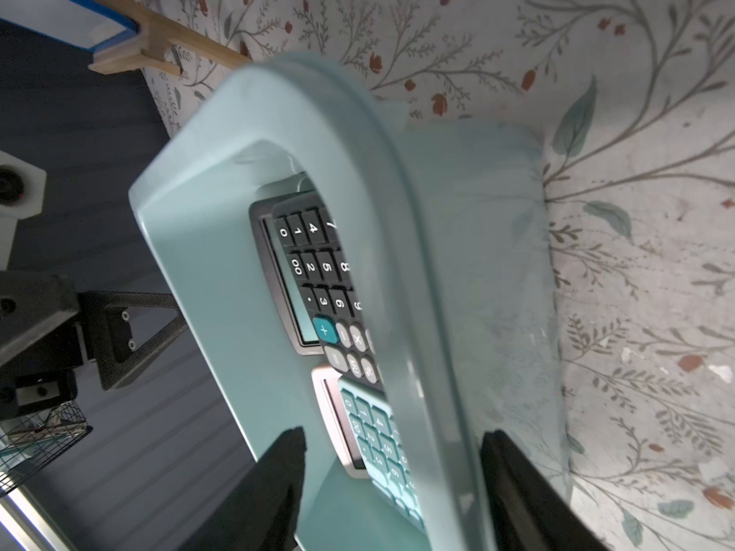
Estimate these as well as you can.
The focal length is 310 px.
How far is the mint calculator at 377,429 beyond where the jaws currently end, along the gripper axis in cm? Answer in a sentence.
It's 7.9 cm.
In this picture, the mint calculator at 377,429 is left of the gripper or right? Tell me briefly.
Should be left.
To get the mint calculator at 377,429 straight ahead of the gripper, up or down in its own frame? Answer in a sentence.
It's down.
